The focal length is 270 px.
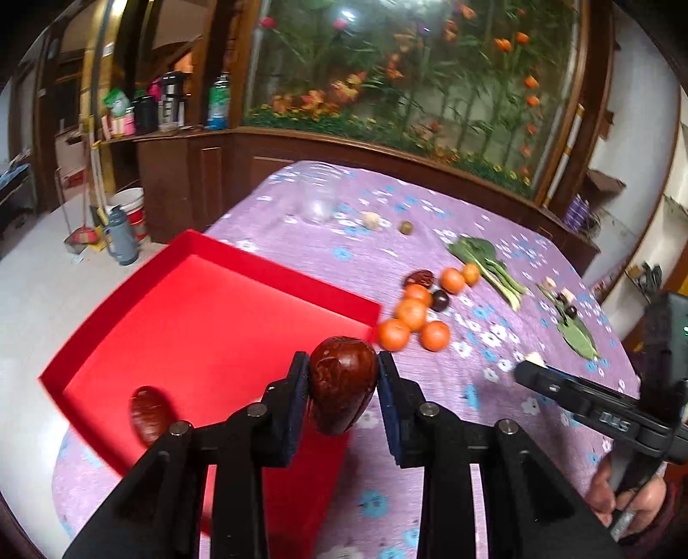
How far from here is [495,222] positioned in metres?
0.626

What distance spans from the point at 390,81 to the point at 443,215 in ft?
3.071

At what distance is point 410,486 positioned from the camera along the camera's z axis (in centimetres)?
15.2

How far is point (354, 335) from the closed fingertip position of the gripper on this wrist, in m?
0.123

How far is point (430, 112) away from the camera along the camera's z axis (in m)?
1.066

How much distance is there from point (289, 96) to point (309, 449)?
4.696 ft

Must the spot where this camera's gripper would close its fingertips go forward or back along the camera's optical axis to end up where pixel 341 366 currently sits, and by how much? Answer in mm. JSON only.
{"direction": "back", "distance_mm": 34}

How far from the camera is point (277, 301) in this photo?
10.25 inches

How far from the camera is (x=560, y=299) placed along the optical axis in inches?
15.49

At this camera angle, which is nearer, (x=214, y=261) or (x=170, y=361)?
(x=170, y=361)

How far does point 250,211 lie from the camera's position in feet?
1.276

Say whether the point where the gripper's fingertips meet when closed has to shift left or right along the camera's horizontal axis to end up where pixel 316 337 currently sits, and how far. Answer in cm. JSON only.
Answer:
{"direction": "left", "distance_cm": 2.4}

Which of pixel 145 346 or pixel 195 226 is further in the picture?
pixel 195 226

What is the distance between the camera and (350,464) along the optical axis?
0.532 feet

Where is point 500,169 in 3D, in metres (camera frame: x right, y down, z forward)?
(0.885, -0.674, 1.180)

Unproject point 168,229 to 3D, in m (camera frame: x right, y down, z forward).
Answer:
(-1.078, -0.372, 1.343)

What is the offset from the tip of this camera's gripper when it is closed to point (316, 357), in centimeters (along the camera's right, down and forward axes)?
(-1.0, -0.8, -2.8)

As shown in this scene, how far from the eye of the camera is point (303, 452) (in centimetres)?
16.1

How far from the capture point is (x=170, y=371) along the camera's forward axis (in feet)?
0.569

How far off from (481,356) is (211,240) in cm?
32.4

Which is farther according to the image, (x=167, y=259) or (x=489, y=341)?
(x=489, y=341)

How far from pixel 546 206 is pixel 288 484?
1884 millimetres

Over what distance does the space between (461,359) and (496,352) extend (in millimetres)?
60

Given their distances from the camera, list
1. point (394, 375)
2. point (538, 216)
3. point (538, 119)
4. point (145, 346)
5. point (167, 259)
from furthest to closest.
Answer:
point (538, 216) > point (538, 119) > point (167, 259) > point (145, 346) > point (394, 375)

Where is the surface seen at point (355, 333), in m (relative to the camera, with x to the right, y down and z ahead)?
(0.012, 0.042, 0.256)

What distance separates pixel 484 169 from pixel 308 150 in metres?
0.954

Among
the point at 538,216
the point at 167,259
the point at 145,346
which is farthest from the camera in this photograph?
the point at 538,216
